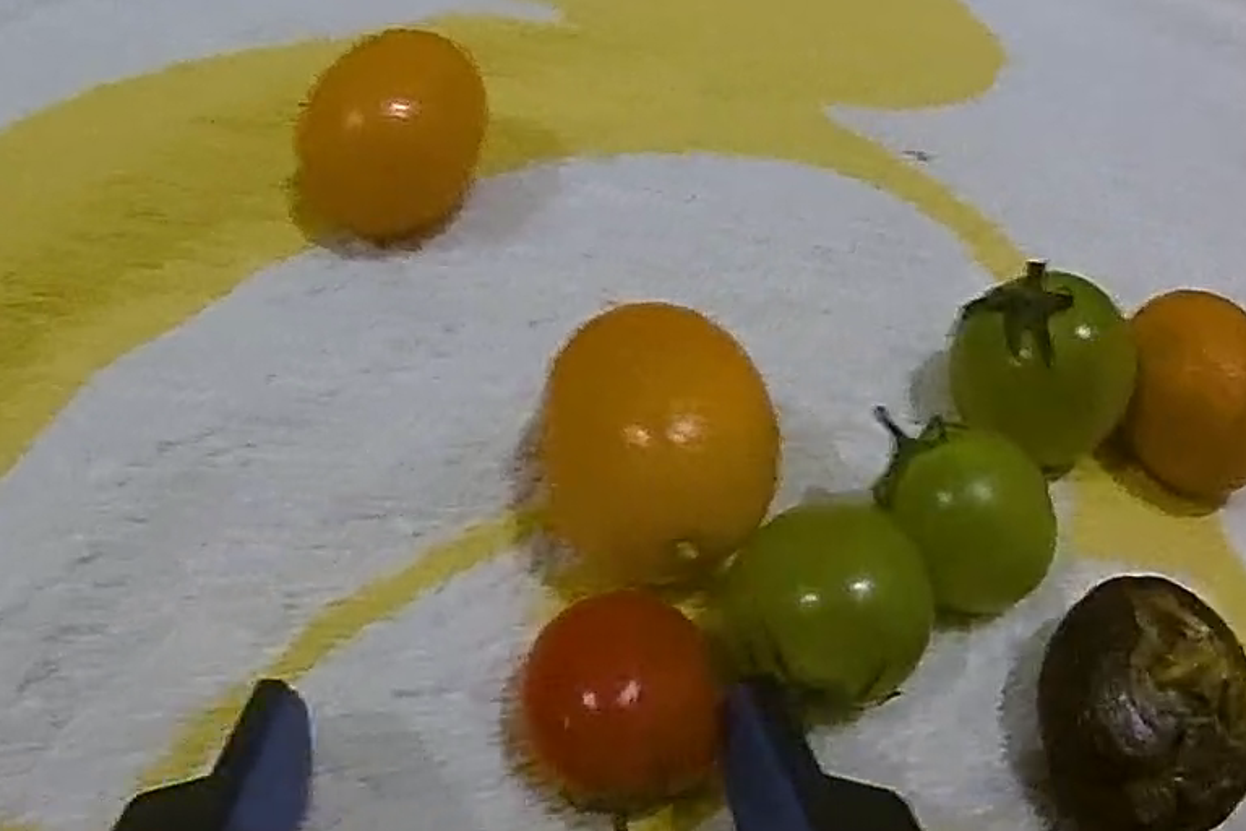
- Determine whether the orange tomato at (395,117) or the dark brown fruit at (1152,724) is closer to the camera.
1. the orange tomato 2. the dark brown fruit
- 2
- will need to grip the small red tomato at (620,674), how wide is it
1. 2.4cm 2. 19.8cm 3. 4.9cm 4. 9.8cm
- 1
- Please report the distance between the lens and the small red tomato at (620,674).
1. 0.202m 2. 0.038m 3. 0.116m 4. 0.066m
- 3
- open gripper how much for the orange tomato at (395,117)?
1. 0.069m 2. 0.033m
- 2
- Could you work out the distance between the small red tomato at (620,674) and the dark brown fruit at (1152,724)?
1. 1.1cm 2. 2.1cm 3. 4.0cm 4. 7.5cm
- 4
